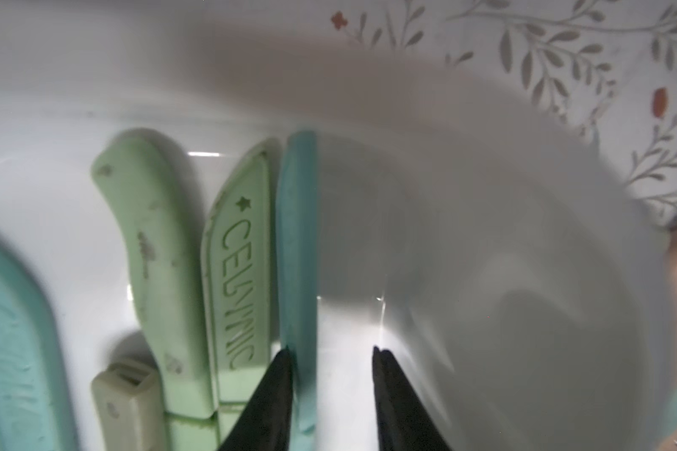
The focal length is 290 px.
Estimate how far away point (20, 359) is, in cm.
8.3
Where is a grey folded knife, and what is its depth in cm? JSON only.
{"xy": [128, 408], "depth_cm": 8.7}
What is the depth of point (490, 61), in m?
0.086
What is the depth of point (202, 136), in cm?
7.7
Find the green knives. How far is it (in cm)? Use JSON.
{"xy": [151, 241], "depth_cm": 7.5}
